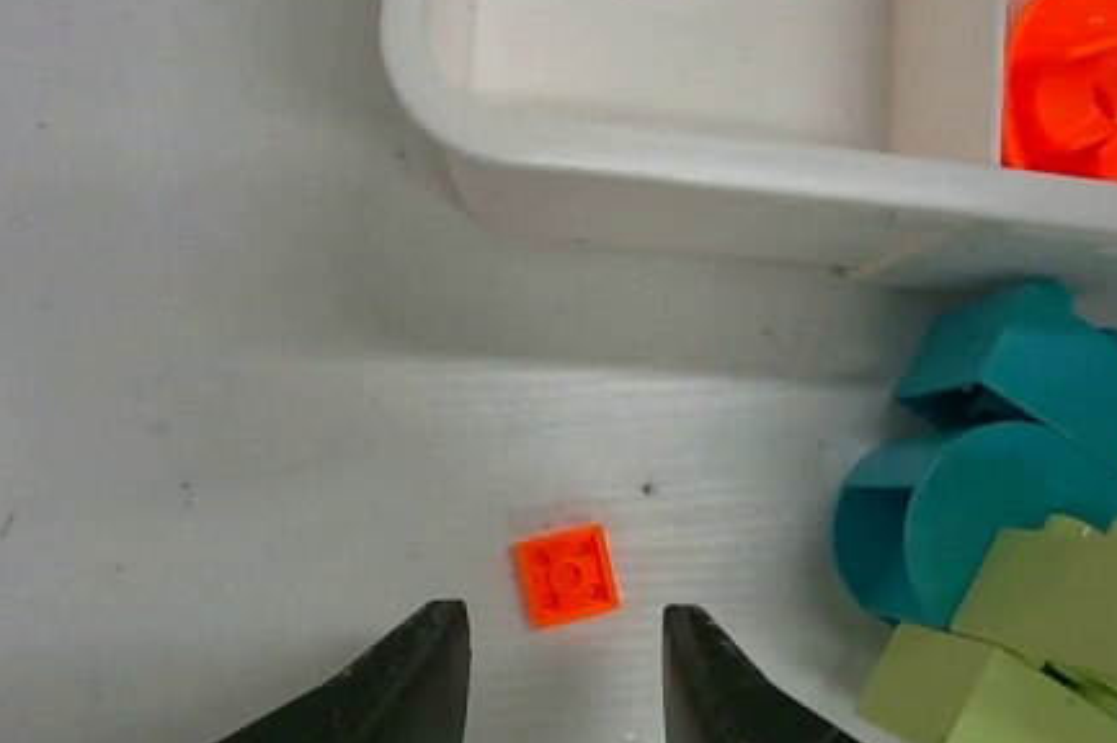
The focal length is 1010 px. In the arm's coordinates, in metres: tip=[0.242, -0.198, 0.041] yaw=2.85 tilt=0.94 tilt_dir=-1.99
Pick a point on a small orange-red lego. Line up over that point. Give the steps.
Small orange-red lego: at (568, 579)
Spot straight below the gripper: (552, 612)
Offset right in the picture ≈ 0.004 m
Offset up in the picture ≈ 0.005 m
Picture right, in the arm's axes = (cos(yaw), sin(yaw)) = (cos(2.85), sin(2.85)) = (-0.958, 0.287)
Picture up, in the arm's axes = (-sin(yaw), cos(yaw)) = (-0.287, -0.958)
Move = offset right × picture right + offset up × picture up = 0.004 × (-0.958, 0.287) + 0.005 × (-0.287, -0.958) = (-0.005, -0.004) m
New position = tip + move = (0.242, -0.198) + (-0.005, -0.004) = (0.237, -0.202) m
Distance to move = √((-0.005)² + (-0.004)²) = 0.006 m
Lined up to begin with (within 0.02 m)? 0.006 < 0.02, so yes
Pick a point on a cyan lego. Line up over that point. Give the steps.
Cyan lego: at (1015, 357)
Spot straight below the gripper: (552, 612)
Offset right in the picture ≈ 0.073 m
Offset up in the picture ≈ 0.042 m
Picture right, in the arm's axes = (cos(yaw), sin(yaw)) = (cos(2.85), sin(2.85)) = (-0.958, 0.287)
Picture up, in the arm's axes = (-sin(yaw), cos(yaw)) = (-0.287, -0.958)
Move = offset right × picture right + offset up × picture up = 0.073 × (-0.958, 0.287) + 0.042 × (-0.287, -0.958) = (-0.082, -0.019) m
New position = tip + move = (0.242, -0.198) + (-0.082, -0.019) = (0.160, -0.217) m
Distance to move = √((-0.082)² + (-0.019)²) = 0.084 m
Lined up to begin with (within 0.02 m)? 0.084 ≥ 0.02, so no
